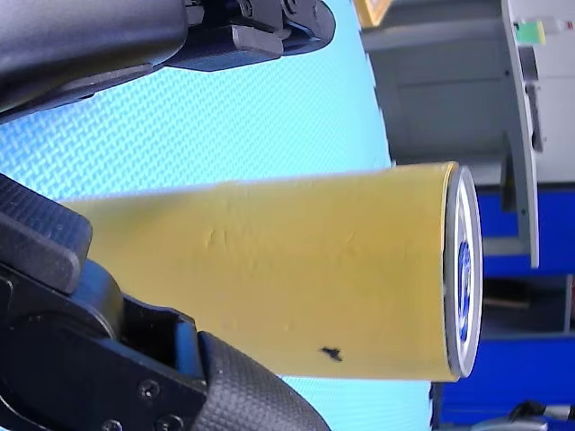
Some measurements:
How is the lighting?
The scene is brightly lit, with the pale blue mat looking washed out in places.

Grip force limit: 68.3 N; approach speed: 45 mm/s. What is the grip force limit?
68.3 N

Relative to the surface at (462, 65), how far back does the surface at (545, 294) sit (centimetres)?
~89.9cm

Determine whether the surface at (234, 118) is located at a distance greater than 13cm from the camera. Answer yes or no.
yes

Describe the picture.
A black gripper is close to a yellow cylinder with a metal-rimmed end on a textured light blue mat, with grey and blue furniture in the background.

Is the camera closer to the surface at (453, 282) than to the surface at (382, 79)? Answer yes or no.
yes

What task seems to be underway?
The gripper seems to be positioned to grasp or handle a yellow cylinder on a blue mat.

Tell me how far into the scene the can at (296, 269) sits, measured from the camera. [centimetres]
~14.9cm

